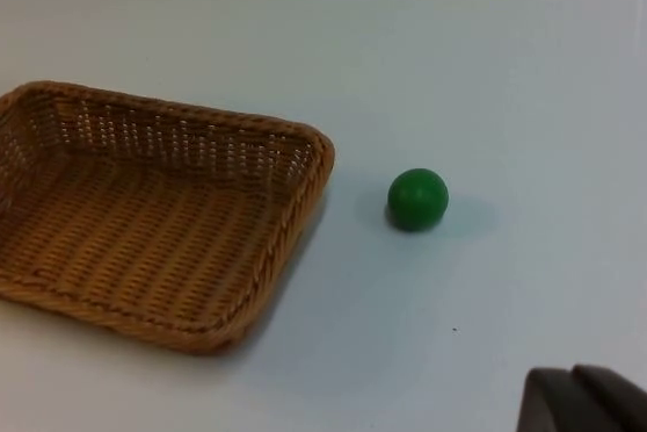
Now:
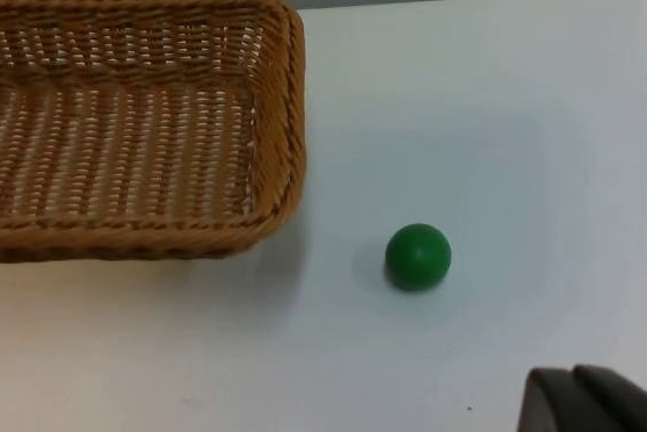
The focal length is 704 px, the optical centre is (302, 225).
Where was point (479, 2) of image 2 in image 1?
[488, 0]
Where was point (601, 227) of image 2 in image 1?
[586, 189]
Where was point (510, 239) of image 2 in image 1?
[504, 195]
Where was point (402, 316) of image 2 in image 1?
[401, 253]
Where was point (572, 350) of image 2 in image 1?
[553, 287]
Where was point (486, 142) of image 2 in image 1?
[487, 115]
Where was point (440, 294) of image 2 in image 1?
[436, 236]
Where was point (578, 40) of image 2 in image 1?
[576, 36]
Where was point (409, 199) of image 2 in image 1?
[414, 158]
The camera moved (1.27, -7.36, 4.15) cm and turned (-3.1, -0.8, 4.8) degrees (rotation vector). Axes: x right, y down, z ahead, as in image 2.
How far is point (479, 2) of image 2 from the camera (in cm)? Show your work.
Match in image 1: (488, 0)
Lens distortion: small
Without the rotation = (488, 0) rotated by (3.1, 0.8, -4.8) degrees = (481, -59)
Parallax in y = -59 − 2 = -61 px
Pixels from centre = -59 − 225 = -284 px
Depth = (focal length × move down − pixels from centre × move ahead) ÷ parallax = (704 × (-7.36) − (-284) × 4.15) ÷ (-61) = (-5181.44 − (-1178.6)) ÷ (-61) = -4002.84 ÷ (-61) = 65.6 cm
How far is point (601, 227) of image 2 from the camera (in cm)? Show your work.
Match in image 1: (586, 189)
Lens distortion: small
Without the rotation = (586, 189) rotated by (3.1, 0.8, -4.8) degrees = (593, 126)
Parallax in y = 126 − 227 = -101 px
Pixels from centre = 126 − 225 = -99 px
Depth = (focal length × move down − pixels from centre × move ahead) ÷ parallax = (704 × (-7.36) − (-99) × 4.15) ÷ (-101) = (-5181.44 − (-410.85)) ÷ (-101) = -4770.59 ÷ (-101) = 47.2 cm
